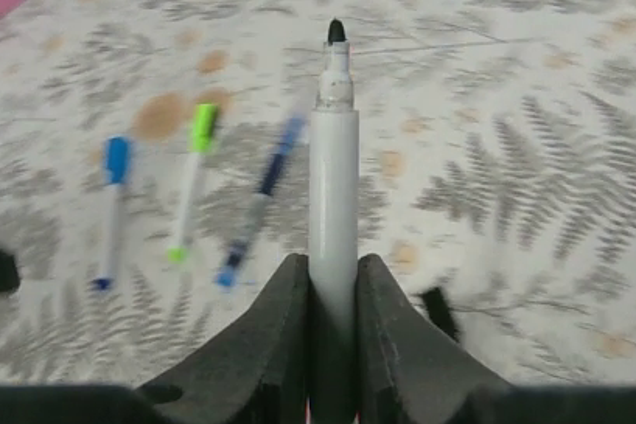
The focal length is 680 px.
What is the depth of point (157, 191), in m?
0.441
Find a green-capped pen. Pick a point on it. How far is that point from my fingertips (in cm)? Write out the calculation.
Where the fingertips would meet: at (332, 270), depth: about 14.9 cm
Green-capped pen: at (207, 111), depth: about 44.0 cm
Forward = object depth - fingertip depth = 44.0 - 14.9 = 29.1 cm
Right of the fingertips: about -8.3 cm
Down from the fingertips: about -6.8 cm
Total distance = sqrt(forward^2 + right^2 + down^2) = sqrt(29.1^2 + (-8.3)^2 + (-6.8)^2) = 31.0 cm
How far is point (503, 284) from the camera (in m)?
0.333
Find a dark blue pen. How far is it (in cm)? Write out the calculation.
Location: (240, 246)
Edge pixels: (222, 286), (301, 114)
Size in pixels = sqrt((301 - 222)^2 + (286 - 114)^2) = 189 px
True size: about 11.7 cm
Distance = focal length * true size / size in pixels = 680 * 11.7 / 189 = 42.1 cm
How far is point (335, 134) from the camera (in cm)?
12.1
